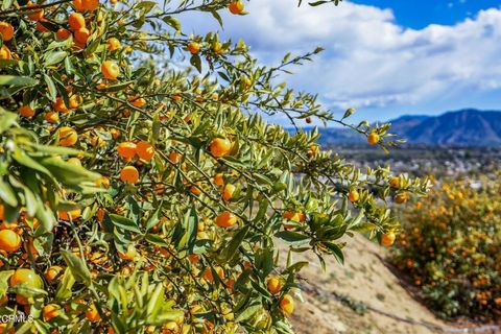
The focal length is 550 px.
range to the point at [81, 65] ... 122.3 centimetres
depth of the ripe orange located at [25, 278] ... 102.6 centimetres
distant one of the point at [6, 186], the green leaf located at [77, 267] ... The green leaf located at [77, 267]
3D dist the ripe orange located at [25, 278] to the point at [81, 65] ... 47.6 centimetres
the point at [14, 176] depth value ... 75.0 centimetres
the point at [27, 186] depth from viewpoint ... 74.2 centimetres
the point at [14, 176] ↔ the green leaf located at [77, 267] distance ... 23.3 centimetres
the point at [27, 186] to the point at [6, 186] dist ... 2.6 centimetres
